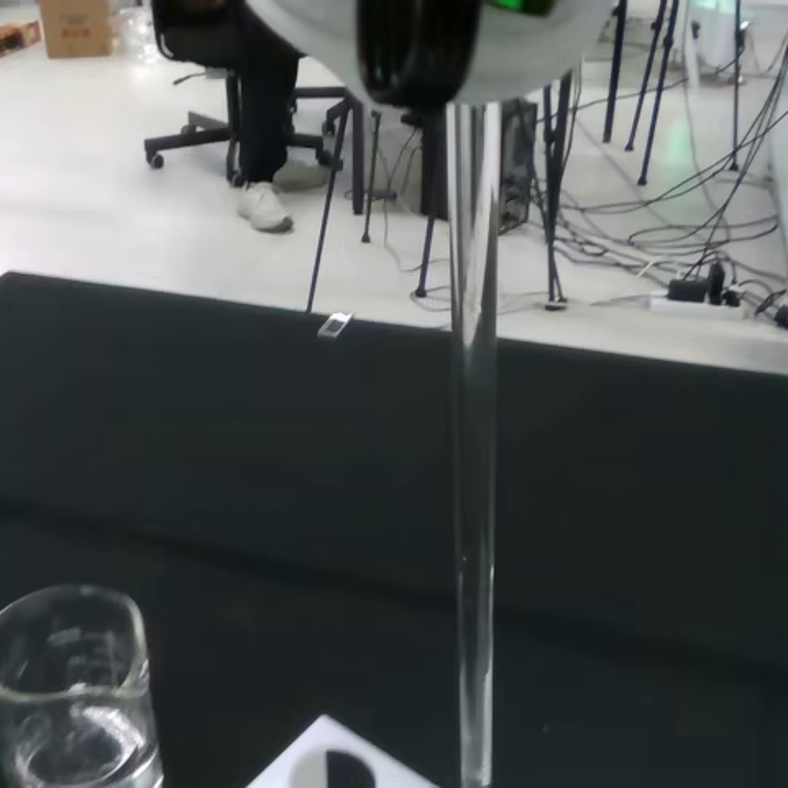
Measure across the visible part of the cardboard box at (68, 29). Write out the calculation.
True size ≈ 33.4 cm
Edges: (43, 29), (112, 29)
Size in the image = 112 - 43 = 69 px
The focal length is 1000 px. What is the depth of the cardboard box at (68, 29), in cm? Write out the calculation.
Depth = focal length · true size / size in the image = 1000 · 33.4 / 69 = 484.1 cm
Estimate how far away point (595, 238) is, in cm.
307.4
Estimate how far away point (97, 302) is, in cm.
93.3
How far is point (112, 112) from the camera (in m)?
4.321
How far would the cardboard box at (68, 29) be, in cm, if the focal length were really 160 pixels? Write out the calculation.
Depth = focal length · true size / size in the image = 160 · 33.4 / 69 = 77.4 cm
